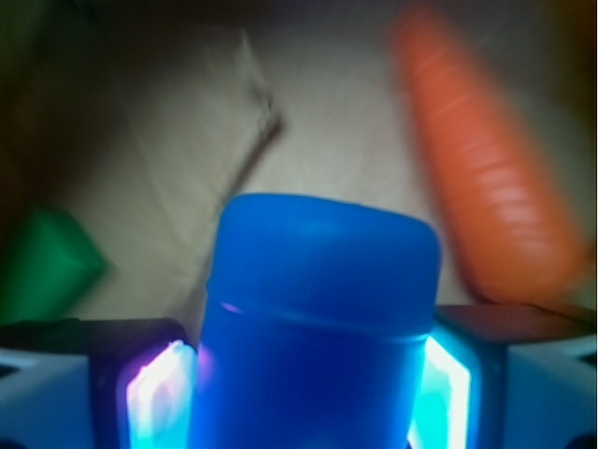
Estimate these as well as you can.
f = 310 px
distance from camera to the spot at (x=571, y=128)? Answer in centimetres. approx. 9.6 cm
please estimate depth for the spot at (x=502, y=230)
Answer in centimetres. approx. 8.8 cm
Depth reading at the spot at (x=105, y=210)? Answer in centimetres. approx. 12.0 cm
